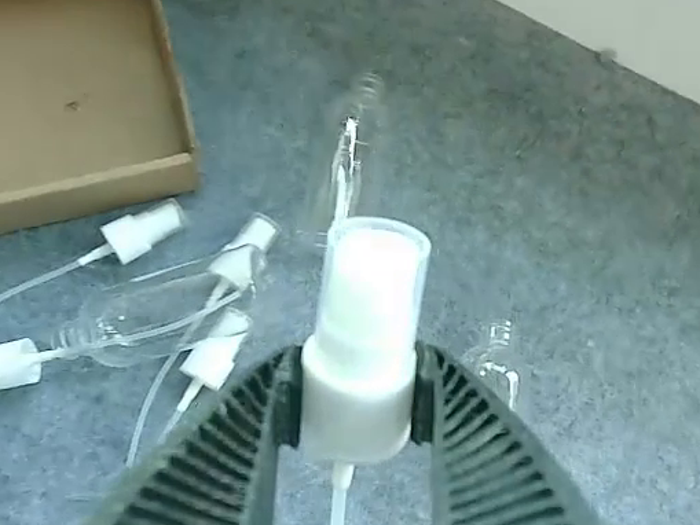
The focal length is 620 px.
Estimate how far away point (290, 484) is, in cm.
31.7
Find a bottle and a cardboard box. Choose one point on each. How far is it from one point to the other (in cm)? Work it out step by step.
Bottle: at (341, 187), depth ≈ 36.9 cm
Cardboard box: at (61, 118), depth ≈ 35.2 cm
Gap across the image ≈ 16.2 cm
Depth gap = 36.9 − 35.2 = 1.7 cm
Distance = √(gap across the image² + depth gap²) = √(16.2² + 1.7²) = 16.3 cm
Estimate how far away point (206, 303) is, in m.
0.337
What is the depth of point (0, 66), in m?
0.355
